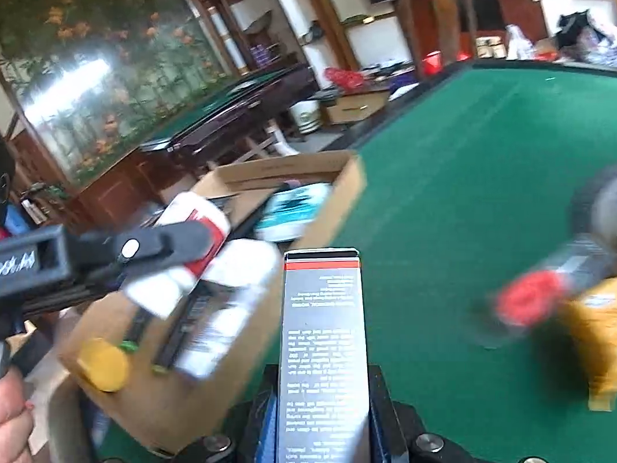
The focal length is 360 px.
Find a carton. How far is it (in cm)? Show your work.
Pixel: (324, 382)
Edge pixels: (277, 392), (369, 392)
Size in pixels = 369 - 277 = 92 px
Actual size ≈ 2.7 cm
Distance from the camera = focal length · actual size / size in pixels = 360 · 2.7 / 92 = 10.6 cm
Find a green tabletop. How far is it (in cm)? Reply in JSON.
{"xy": [471, 180], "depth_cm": 30.0}
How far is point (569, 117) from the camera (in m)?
0.32
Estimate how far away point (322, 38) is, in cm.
247.7
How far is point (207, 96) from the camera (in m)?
2.83
